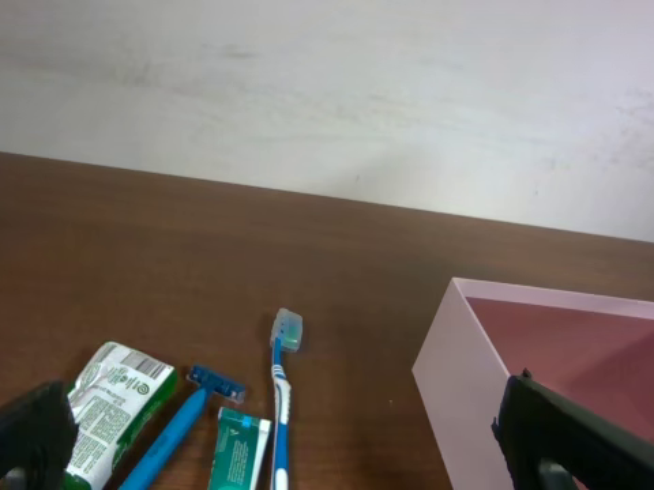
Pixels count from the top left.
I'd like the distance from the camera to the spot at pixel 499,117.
24.0 inches
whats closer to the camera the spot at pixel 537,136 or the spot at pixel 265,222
the spot at pixel 265,222
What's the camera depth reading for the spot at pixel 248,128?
22.9 inches
